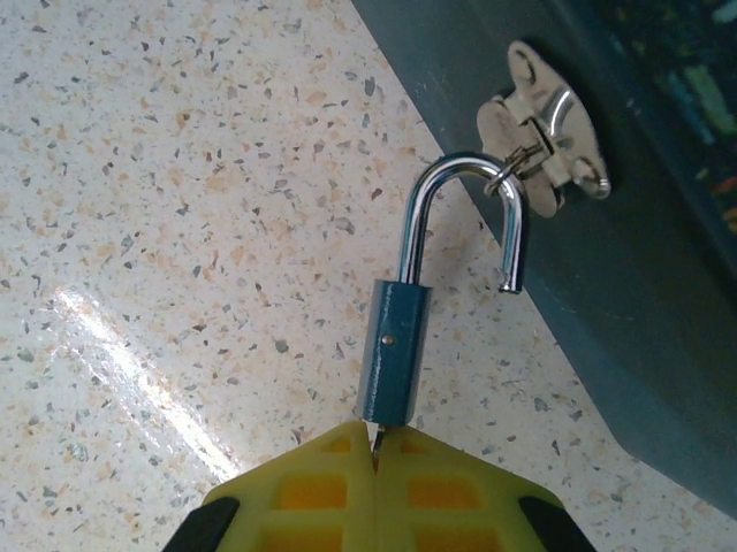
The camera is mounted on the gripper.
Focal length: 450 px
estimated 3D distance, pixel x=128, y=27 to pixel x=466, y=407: 14.0 cm.
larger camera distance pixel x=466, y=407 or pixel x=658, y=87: Pixel x=466, y=407.
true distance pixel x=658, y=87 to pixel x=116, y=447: 14.0 cm.
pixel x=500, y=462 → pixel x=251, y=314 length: 7.8 cm.
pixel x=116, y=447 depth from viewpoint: 12.1 cm.
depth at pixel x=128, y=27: 12.4 cm.
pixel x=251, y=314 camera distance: 12.2 cm.
